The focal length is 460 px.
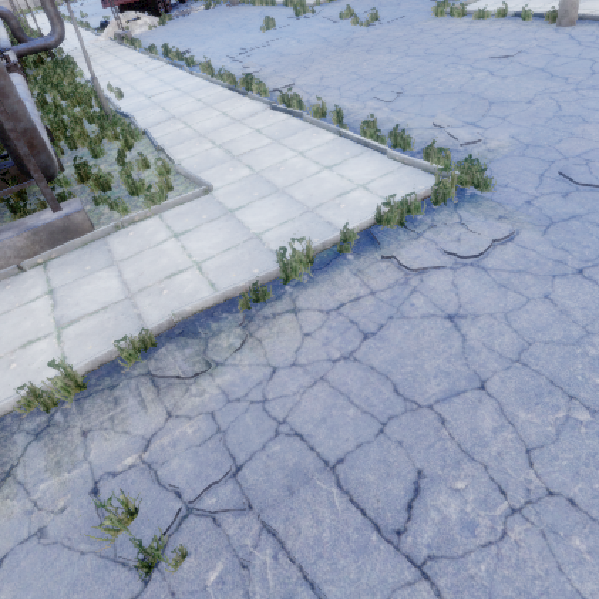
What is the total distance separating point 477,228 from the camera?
6006mm

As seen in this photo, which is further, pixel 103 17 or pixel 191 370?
pixel 103 17

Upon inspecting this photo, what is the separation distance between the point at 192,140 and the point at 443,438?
902 cm

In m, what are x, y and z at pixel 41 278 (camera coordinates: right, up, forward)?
(-4.04, 0.37, 7.11)

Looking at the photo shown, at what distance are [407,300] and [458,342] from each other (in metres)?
0.80

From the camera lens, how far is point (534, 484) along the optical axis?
3.63 m

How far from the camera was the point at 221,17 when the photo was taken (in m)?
24.8

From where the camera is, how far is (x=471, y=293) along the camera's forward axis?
520cm

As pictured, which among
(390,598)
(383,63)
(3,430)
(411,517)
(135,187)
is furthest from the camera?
(383,63)

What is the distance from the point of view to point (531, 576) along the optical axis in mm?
3229

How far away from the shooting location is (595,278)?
5035 mm

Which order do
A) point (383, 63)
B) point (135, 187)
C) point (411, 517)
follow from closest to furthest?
1. point (411, 517)
2. point (135, 187)
3. point (383, 63)

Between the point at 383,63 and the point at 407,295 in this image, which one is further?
the point at 383,63

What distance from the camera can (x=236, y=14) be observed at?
2454 centimetres

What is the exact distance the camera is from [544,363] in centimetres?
438

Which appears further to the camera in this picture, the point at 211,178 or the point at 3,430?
the point at 211,178

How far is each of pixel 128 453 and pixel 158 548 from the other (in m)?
1.04

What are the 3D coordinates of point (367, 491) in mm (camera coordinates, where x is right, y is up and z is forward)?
(543, -1508, 3821)

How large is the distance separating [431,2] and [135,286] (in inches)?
716

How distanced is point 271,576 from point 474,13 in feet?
54.9

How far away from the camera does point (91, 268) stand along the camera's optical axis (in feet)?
23.2

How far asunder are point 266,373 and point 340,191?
12.4 feet

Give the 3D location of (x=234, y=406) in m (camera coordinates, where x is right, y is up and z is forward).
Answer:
(-0.66, -1.03, 4.66)
